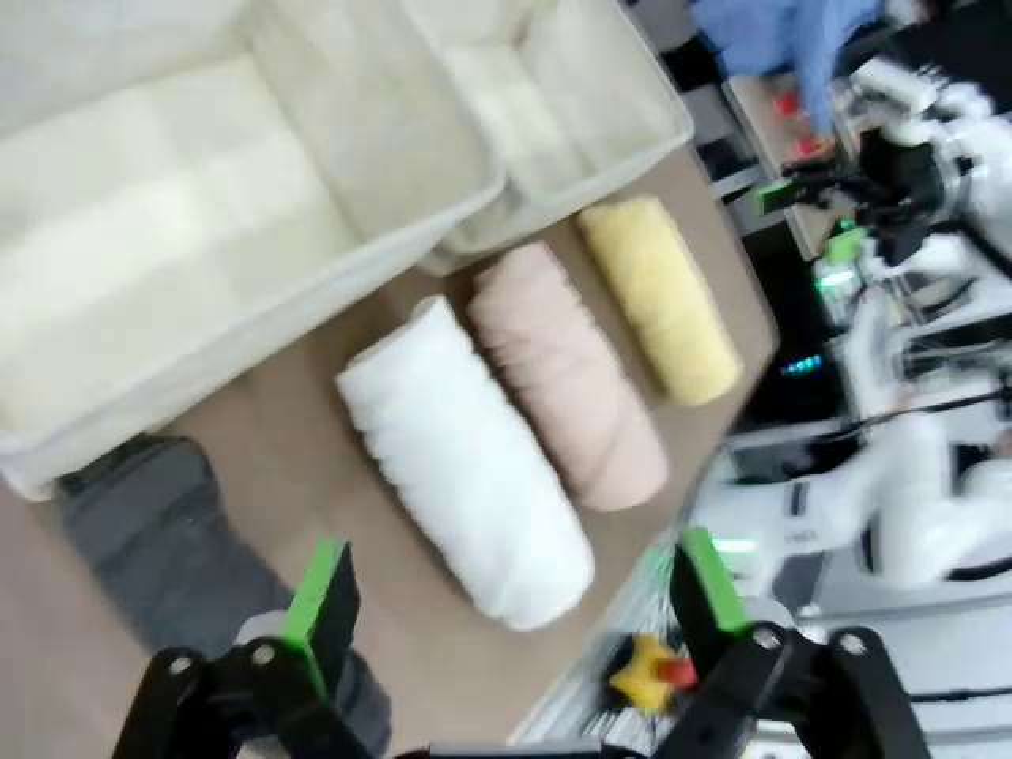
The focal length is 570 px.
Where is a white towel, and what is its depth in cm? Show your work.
Position in the image: (465, 465)
Edge pixels: (410, 511), (530, 432)
Span in the image = √((530 - 410)² + (511 - 432)²) = 144 px
Actual span ≈ 8.8 cm
Distance = focal length · actual span / span in the image = 570 · 8.8 / 144 = 34.8 cm
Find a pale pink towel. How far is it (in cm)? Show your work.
Position in the image: (546, 343)
Edge pixels: (497, 264), (641, 502)
Span in the image = √((641 - 497)² + (502 - 264)²) = 278 px
Actual span ≈ 21.3 cm
Distance = focal length · actual span / span in the image = 570 · 21.3 / 278 = 43.7 cm
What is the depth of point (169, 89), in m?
0.30
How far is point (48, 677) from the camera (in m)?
0.20
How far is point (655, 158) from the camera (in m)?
0.48
